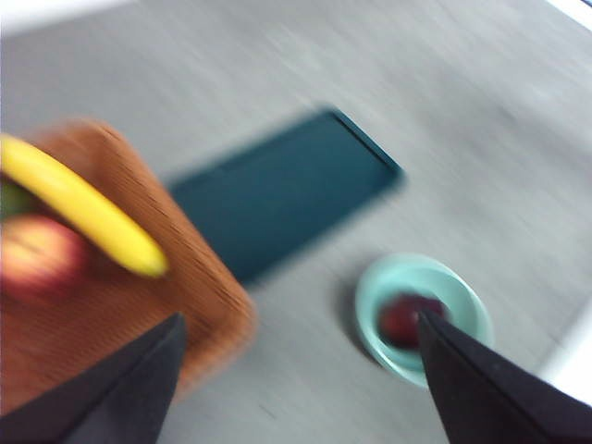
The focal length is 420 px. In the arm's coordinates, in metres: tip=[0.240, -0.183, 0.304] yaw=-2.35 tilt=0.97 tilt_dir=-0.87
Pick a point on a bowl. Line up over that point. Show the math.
Bowl: pixel (462, 314)
Going straight down, the gripper lands: below the image
Error right in the image: about 0.191 m
Error up in the image: about 0.114 m
Image right, in the arm's axes = (cos(yaw), sin(yaw)) = (cos(-2.35), sin(-2.35)) = (-0.703, -0.711)
Image up, in the arm's axes = (-sin(yaw), cos(yaw)) = (0.711, -0.703)
Move = error right * image right + error up * image up = 0.191 * (-0.703, -0.711) + 0.114 * (0.711, -0.703) = (-0.053, -0.216) m
Target = tip + move = (0.240, -0.183) + (-0.053, -0.216) = (0.187, -0.399) m
Length of the move = sqrt((-0.053)^2 + (-0.216)^2) = 0.222 m
Lined up before moving (within 0.02 m)? 0.222 >= 0.02, so no
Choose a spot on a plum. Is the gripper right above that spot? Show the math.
Plum: pixel (409, 318)
Going straight down, the gripper lands: below the image
Error right in the image: about 0.128 m
Error up in the image: about 0.100 m
Image right, in the arm's axes = (cos(yaw), sin(yaw)) = (cos(-2.35), sin(-2.35)) = (-0.703, -0.711)
Image up, in the arm's axes = (-sin(yaw), cos(yaw)) = (0.711, -0.703)
Move = error right * image right + error up * image up = 0.128 * (-0.703, -0.711) + 0.100 * (0.711, -0.703) = (-0.019, -0.161) m
Target = tip + move = (0.240, -0.183) + (-0.019, -0.161) = (0.221, -0.344) m
Length of the move = sqrt((-0.019)^2 + (-0.161)^2) = 0.162 m
Lined up (within 0.02 m)? 0.162 >= 0.02, so no
